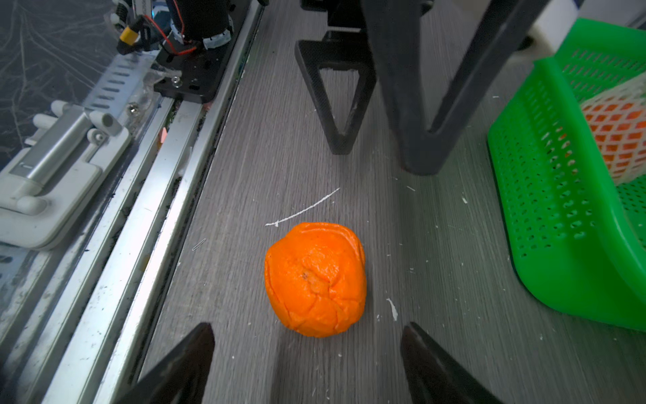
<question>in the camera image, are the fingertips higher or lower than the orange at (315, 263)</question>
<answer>The fingertips are lower in the camera image.</answer>
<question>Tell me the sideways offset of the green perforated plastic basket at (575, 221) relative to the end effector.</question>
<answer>Roughly 17.6 centimeters to the right.</answer>
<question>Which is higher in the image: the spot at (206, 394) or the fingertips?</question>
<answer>In the image, the fingertips appear higher than the spot at (206, 394).</answer>
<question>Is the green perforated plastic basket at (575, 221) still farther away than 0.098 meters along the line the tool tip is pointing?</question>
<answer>no</answer>
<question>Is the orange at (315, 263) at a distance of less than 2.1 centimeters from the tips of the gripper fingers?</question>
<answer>no</answer>
